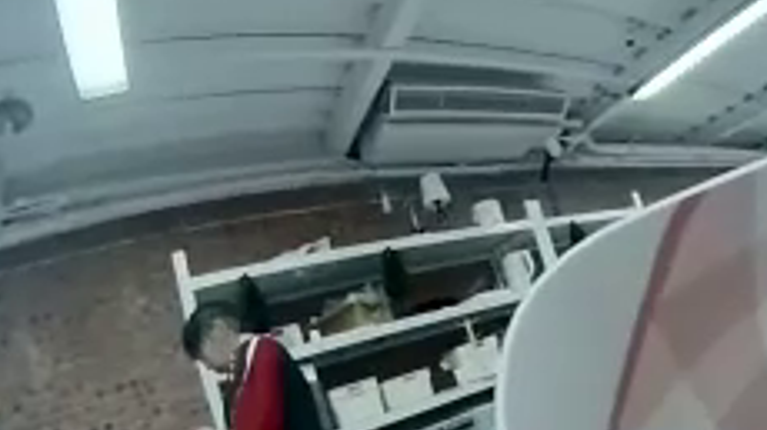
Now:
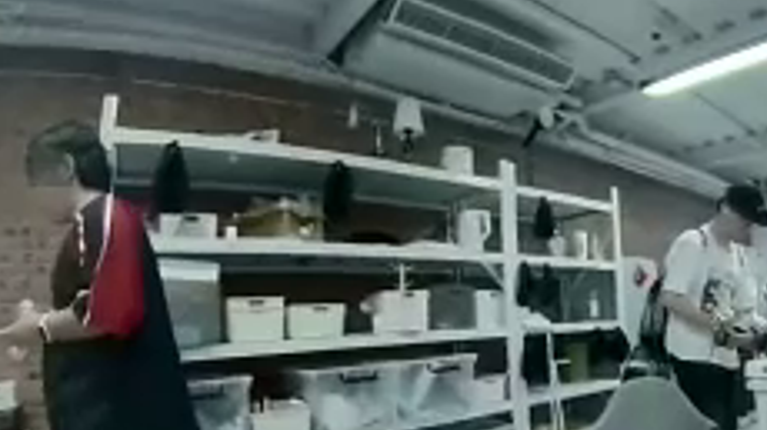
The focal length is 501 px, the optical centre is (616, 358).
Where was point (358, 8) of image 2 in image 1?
[359, 109]
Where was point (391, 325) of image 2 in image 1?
[472, 374]
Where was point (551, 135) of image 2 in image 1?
[564, 160]
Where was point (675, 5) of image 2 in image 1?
[638, 11]
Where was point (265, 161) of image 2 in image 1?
[325, 267]
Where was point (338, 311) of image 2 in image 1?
[424, 375]
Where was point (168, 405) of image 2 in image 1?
out of view
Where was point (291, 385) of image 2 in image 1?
out of view
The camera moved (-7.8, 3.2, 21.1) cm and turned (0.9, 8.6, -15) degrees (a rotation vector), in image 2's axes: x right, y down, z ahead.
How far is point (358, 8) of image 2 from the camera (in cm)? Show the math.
Same point in image 1: (359, 109)
Lens distortion: too large to triangulate
Depth by eye: about 204.6 cm
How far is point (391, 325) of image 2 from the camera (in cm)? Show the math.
Same point in image 1: (472, 374)
Lens distortion: too large to triangulate
Depth by eye: about 230.1 cm
